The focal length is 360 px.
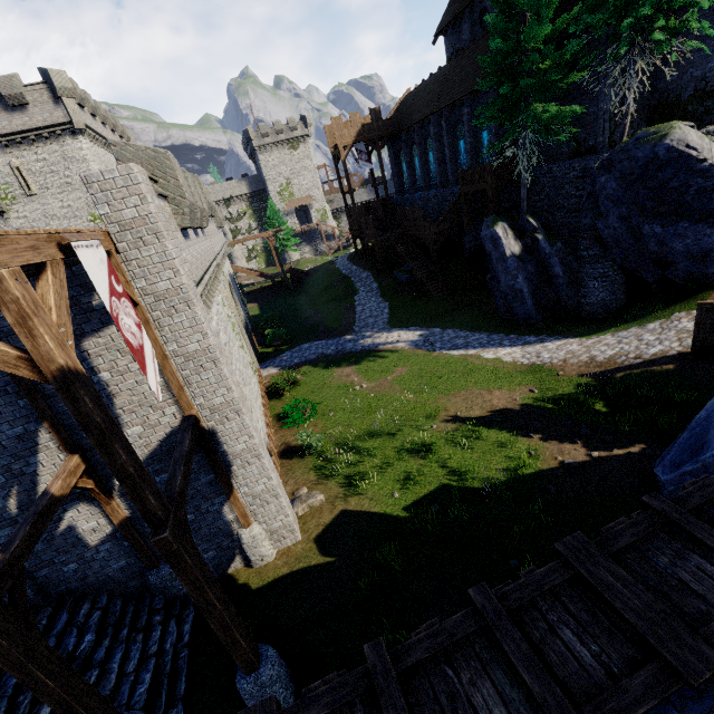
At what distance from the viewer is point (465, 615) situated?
3.03 metres

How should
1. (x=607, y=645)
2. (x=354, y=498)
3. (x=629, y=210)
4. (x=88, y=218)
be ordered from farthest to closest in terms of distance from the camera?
1. (x=88, y=218)
2. (x=629, y=210)
3. (x=354, y=498)
4. (x=607, y=645)

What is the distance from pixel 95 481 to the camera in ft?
28.2

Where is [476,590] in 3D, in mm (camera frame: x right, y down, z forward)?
(1056, 2059, 3145)

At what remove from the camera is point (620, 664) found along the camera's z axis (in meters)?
2.54

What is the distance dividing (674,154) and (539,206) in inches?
348

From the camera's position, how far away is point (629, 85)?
14672 mm

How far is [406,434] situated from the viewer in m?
14.7

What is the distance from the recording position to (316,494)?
41.3 feet

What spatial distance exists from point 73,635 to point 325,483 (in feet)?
25.0

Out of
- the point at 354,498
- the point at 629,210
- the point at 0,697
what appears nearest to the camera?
the point at 0,697

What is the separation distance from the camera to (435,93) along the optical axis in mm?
30109

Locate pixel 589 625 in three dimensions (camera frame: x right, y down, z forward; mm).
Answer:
(1819, 2098, 2791)

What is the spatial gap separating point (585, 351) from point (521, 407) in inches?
182

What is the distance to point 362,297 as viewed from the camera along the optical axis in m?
32.4

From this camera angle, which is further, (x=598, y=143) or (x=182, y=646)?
(x=598, y=143)

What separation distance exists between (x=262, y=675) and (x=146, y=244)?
8924 millimetres

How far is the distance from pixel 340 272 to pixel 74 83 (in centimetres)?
2737

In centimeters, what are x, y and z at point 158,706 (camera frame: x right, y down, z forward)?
(-437, 772, 788)

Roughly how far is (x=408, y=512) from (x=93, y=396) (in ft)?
30.7

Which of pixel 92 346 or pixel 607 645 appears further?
pixel 92 346

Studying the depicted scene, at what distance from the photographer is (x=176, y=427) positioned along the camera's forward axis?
29.2 feet
